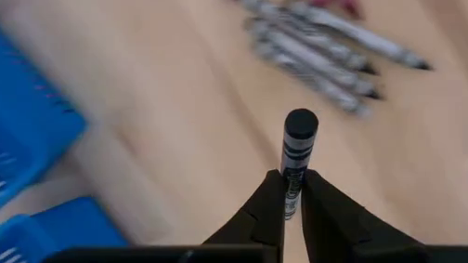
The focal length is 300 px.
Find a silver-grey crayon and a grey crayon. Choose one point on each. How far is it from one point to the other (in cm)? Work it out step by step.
Silver-grey crayon: at (267, 50), depth ≈ 17.9 cm
Grey crayon: at (311, 13), depth ≈ 16.9 cm
Offset in the image plane ≈ 3.1 cm
Depth offset = 17.9 − 16.9 = 1.0 cm
Straight-line distance = √(offset in the image plane² + depth offset²) = √(3.1² + 1.0²) = 3.3 cm
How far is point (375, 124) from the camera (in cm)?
18.8
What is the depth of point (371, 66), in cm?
17.4
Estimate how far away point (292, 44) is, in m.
0.174
